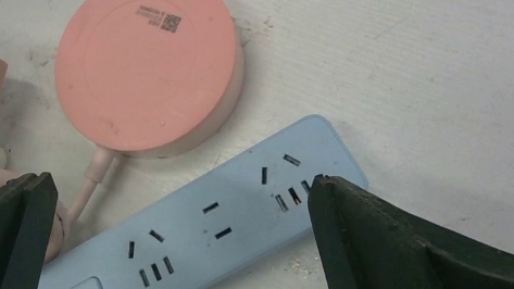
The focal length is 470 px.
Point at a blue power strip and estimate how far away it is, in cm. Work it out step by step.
Position in the image: (226, 220)
Opposite edges: (160, 201), (208, 286)
Size in the image = sqrt((208 - 160)^2 + (286 - 201)^2) = 98 px
Physical size ≈ 4.4 cm
Distance = focal length * physical size / size in the image = 470 * 4.4 / 98 = 21.1 cm
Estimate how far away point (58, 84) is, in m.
0.26
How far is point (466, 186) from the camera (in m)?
0.21
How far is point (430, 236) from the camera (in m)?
0.09
